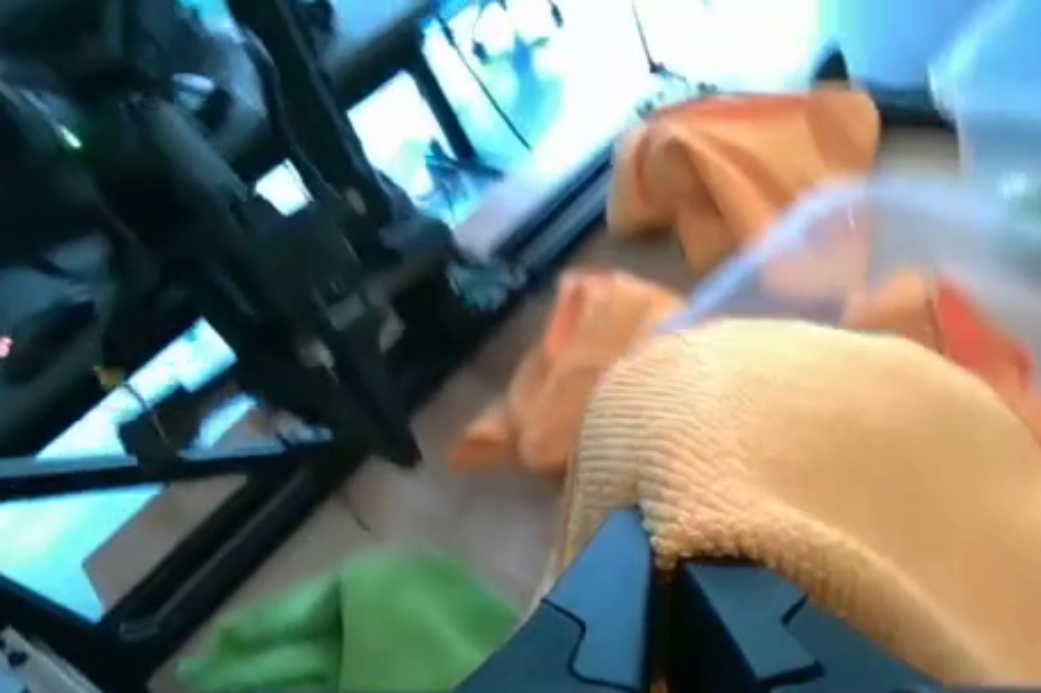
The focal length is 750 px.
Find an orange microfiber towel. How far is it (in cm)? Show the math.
Position in the image: (726, 156)
Edges: (614, 232), (848, 89)
Apparent size = √((848 - 614)² + (232 - 89)²) = 274 px
Physical size ≈ 22.2 cm
Depth = focal length · physical size / apparent size = 750 · 22.2 / 274 = 60.8 cm
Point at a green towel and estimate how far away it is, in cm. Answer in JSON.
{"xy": [385, 630], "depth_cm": 45.7}
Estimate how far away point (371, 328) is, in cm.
37.0
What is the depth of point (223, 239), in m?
0.322
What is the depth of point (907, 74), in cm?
67.9
